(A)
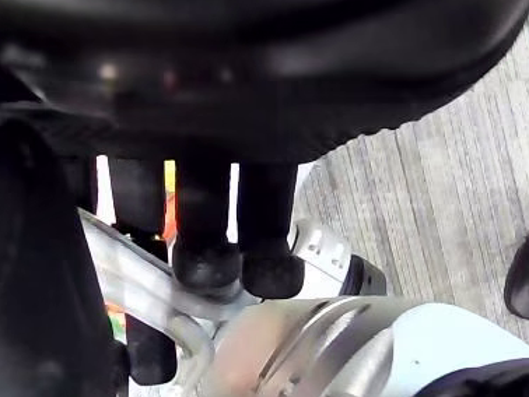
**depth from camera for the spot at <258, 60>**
about 4.8 cm

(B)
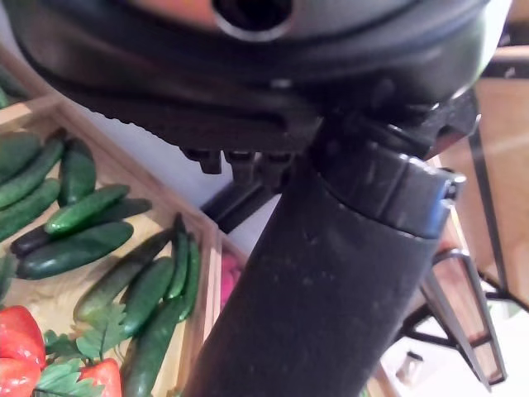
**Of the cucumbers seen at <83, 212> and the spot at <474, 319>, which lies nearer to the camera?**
the cucumbers seen at <83, 212>

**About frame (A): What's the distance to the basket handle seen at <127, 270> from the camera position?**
about 10.2 cm

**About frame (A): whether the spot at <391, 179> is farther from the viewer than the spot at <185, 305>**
yep

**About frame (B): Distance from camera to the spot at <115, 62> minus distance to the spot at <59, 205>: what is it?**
about -32.7 cm

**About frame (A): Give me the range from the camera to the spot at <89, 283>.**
about 6.3 cm

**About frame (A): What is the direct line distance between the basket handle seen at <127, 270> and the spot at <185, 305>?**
about 1.9 cm

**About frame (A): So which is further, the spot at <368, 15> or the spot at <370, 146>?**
the spot at <370, 146>

